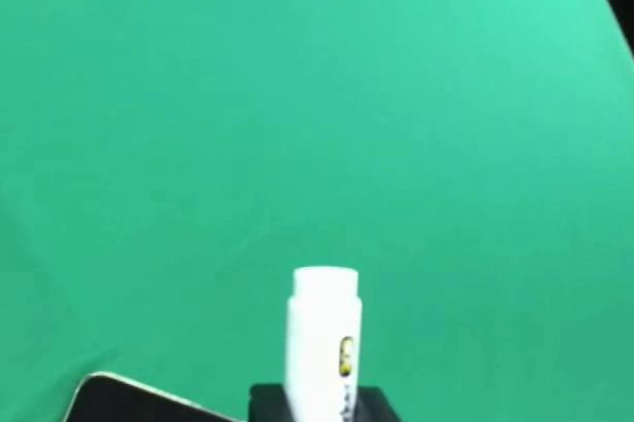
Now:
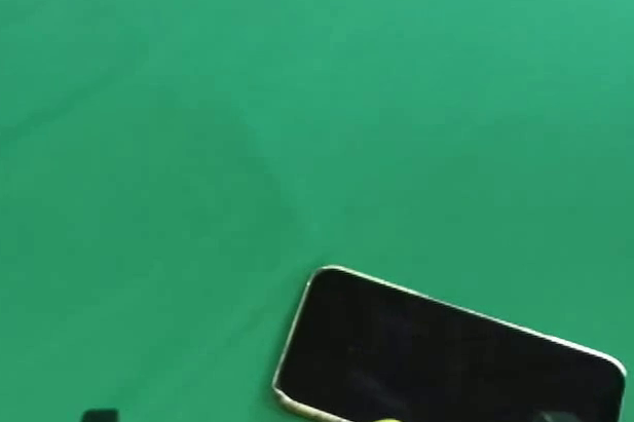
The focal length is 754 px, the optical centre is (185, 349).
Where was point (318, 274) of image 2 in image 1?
[86, 381]
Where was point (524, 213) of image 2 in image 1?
hidden
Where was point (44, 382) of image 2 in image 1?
out of view
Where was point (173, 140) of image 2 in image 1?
out of view
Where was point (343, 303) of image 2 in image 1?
[110, 413]
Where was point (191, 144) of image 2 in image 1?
out of view
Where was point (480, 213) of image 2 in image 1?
[254, 321]
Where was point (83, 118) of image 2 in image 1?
out of view
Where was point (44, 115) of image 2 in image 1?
out of view
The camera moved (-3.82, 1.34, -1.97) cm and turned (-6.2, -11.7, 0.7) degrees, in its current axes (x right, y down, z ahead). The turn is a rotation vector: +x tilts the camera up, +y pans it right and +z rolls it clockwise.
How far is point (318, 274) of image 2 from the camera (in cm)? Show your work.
In image 1: (86, 381)
Lens distortion: small
Without the rotation = (86, 381) rotated by (6.2, 11.7, -0.7) degrees = (241, 299)
Parallax in x = 241 − 318 = -77 px
Pixels from centre = 241 − 185 = 56 px
Depth = (focal length × move right − pixels from centre × move ahead) / parallax = (754 × (-3.82) − 56 × (-1.97)) / (-77) = (-2880.28 − (-110.32)) / (-77) = -2769.96 / (-77) = 36.0 cm
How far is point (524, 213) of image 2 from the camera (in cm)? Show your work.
In image 1: hidden, so can't triangulate
Depth by eye ≈ 37.8 cm
